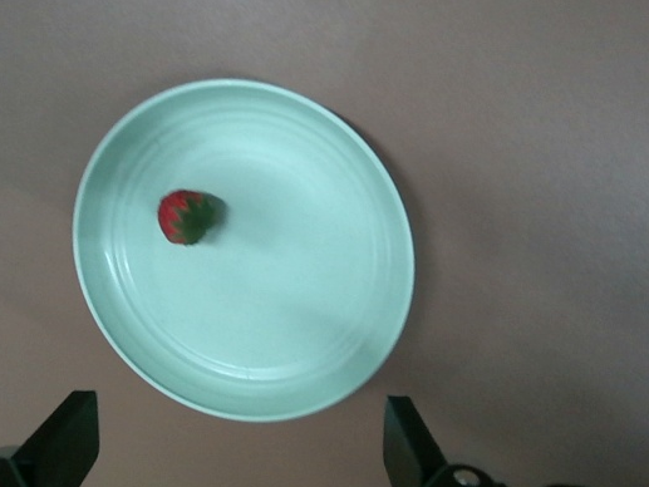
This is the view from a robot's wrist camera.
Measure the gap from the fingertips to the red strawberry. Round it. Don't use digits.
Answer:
Thirteen centimetres
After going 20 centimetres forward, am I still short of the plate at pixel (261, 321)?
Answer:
No
